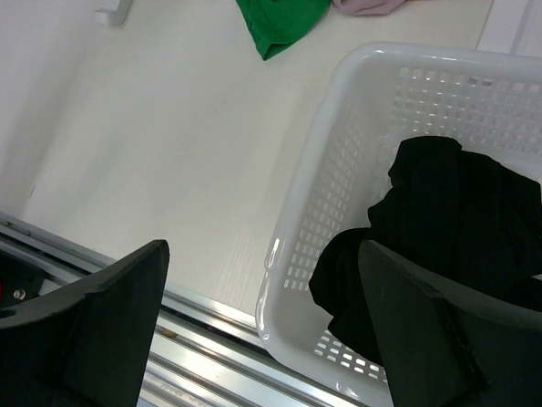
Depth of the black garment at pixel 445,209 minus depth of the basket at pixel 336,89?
approx. -5 centimetres
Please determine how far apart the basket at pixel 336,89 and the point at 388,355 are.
approx. 23 centimetres
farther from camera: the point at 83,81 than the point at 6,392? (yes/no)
yes
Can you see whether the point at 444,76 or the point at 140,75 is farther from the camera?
the point at 140,75
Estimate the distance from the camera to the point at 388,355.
approx. 12 centimetres
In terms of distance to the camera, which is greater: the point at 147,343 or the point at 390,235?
the point at 390,235
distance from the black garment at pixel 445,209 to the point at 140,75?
approx. 42 centimetres
